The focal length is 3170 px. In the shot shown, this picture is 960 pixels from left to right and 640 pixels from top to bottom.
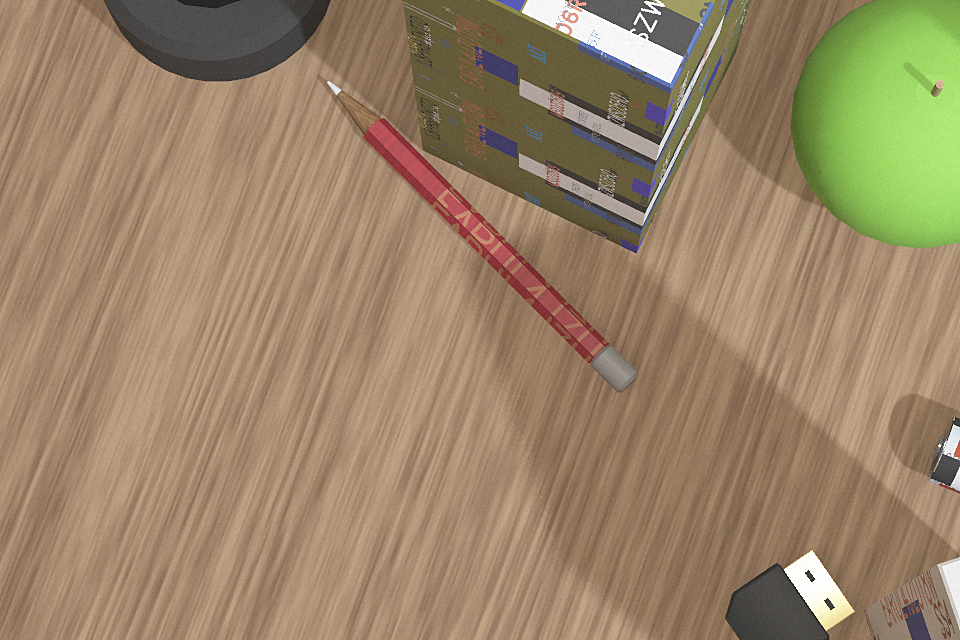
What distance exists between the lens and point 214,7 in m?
0.95

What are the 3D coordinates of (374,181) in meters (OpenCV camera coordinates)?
(-0.032, -0.043, 0.976)

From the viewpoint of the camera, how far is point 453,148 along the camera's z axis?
0.95 metres

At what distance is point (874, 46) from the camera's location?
3.002 feet

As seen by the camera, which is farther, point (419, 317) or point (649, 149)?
point (419, 317)

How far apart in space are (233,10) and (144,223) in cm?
7.4

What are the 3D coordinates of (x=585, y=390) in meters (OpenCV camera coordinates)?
(0.032, 0.021, 0.965)

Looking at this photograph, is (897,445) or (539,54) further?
(897,445)

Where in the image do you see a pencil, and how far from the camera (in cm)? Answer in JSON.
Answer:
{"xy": [489, 244], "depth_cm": 96.4}

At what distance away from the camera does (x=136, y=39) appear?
95.7 centimetres

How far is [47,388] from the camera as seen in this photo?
96.7cm

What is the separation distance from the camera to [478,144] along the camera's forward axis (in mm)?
927

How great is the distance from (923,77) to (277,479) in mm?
229

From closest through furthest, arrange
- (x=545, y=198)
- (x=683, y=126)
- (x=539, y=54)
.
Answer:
(x=539, y=54)
(x=683, y=126)
(x=545, y=198)

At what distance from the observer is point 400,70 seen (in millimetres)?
982

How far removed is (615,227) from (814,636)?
5.33 inches

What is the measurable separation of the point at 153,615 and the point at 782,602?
189mm

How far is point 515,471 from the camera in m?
0.96
